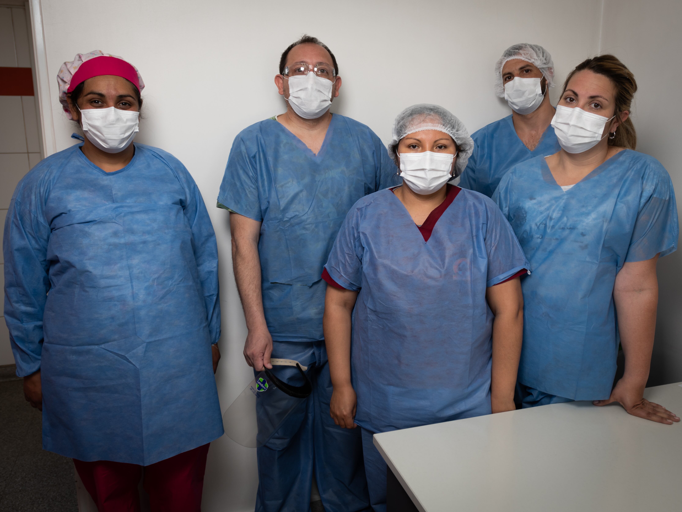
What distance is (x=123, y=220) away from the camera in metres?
1.41

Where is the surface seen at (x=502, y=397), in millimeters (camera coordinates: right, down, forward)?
(483, 422, 1356)

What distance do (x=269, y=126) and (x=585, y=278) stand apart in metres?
1.21

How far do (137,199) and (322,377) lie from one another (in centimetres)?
97

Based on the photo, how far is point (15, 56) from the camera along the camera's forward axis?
10.7 feet

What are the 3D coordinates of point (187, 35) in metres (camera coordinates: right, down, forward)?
(-0.60, -0.87, 1.79)

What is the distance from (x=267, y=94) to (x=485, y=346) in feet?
4.35

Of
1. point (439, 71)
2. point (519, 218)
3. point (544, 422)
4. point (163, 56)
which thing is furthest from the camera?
point (439, 71)

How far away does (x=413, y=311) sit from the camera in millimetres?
1305

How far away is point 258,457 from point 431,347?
38.8 inches

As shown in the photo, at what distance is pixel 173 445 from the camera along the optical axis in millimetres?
1473

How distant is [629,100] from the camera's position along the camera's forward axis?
1416 mm

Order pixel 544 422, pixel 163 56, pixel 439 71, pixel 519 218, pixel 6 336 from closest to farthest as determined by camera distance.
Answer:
pixel 544 422
pixel 519 218
pixel 163 56
pixel 439 71
pixel 6 336

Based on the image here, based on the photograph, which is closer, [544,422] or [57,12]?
[544,422]

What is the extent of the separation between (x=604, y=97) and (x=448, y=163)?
20.8 inches

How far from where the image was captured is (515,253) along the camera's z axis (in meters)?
1.36

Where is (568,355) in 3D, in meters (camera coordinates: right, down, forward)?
(0.70, 0.31, 1.40)

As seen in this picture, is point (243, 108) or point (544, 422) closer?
point (544, 422)

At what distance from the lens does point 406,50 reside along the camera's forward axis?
207 cm

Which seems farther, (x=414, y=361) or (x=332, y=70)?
(x=332, y=70)

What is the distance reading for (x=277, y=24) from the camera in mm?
1883

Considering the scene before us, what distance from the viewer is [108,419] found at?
4.64 feet

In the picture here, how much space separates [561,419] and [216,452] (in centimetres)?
146
